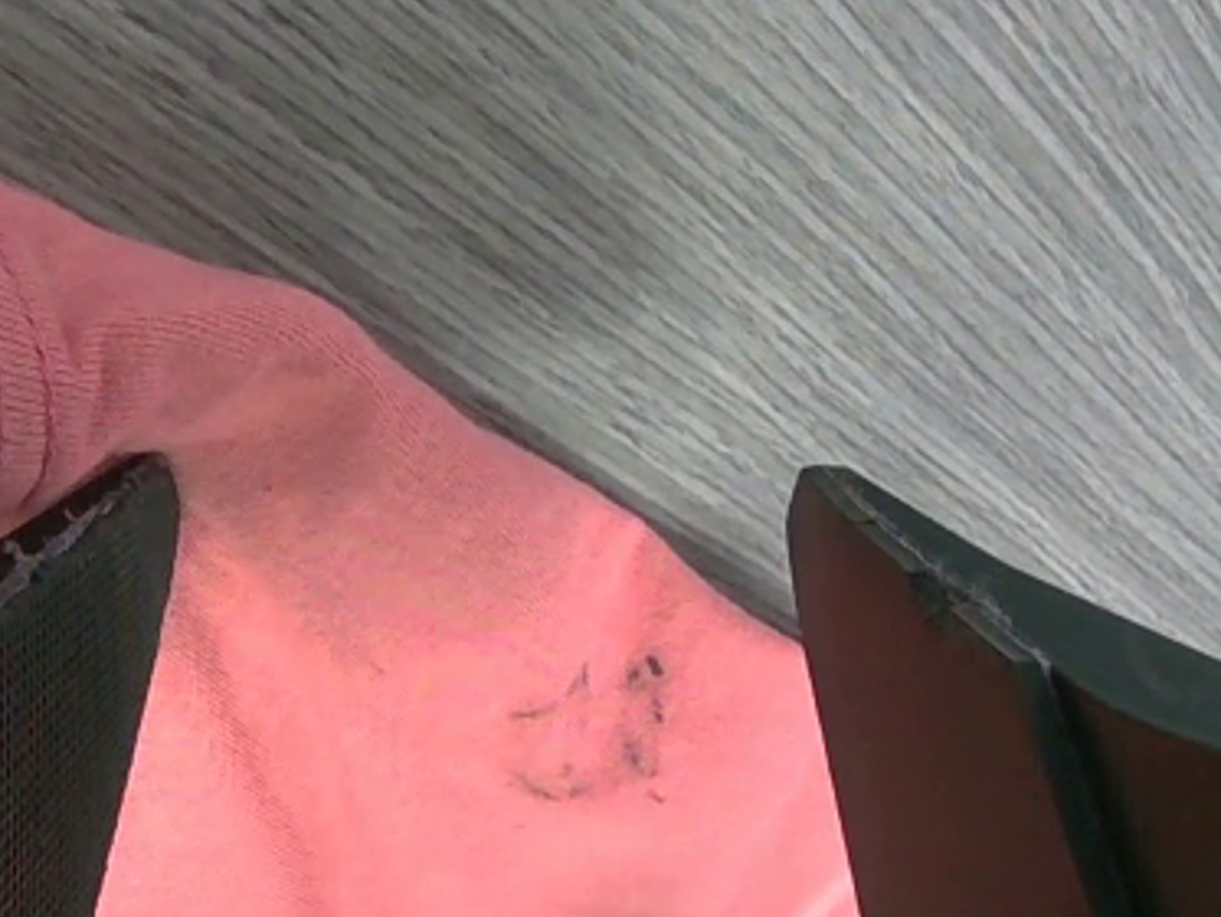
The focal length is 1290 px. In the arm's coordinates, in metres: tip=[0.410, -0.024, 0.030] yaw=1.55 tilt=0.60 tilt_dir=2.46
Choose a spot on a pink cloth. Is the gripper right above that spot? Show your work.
Pink cloth: at (482, 830)
Where the gripper would land: (444, 430)
Gap right in the image ≈ 0.005 m
Gap up in the image ≈ -0.069 m
Image right, in the arm's axes = (cos(yaw), sin(yaw)) = (cos(1.55), sin(1.55)) = (0.021, 1.000)
Image up, in the arm's axes = (-sin(yaw), cos(yaw)) = (-1.000, 0.021)
Move = gap right · image right + gap up · image up = 0.005 · (0.021, 1.000) + (-0.069) · (-1.000, 0.021) = (0.069, 0.004) m
Goal = tip + move = (0.410, -0.024) + (0.069, 0.004) = (0.479, -0.020) m
Length of the move = √(0.069² + 0.004²) = 0.069 m
Lined up (within 0.02 m)? 0.069 ≥ 0.02, so no
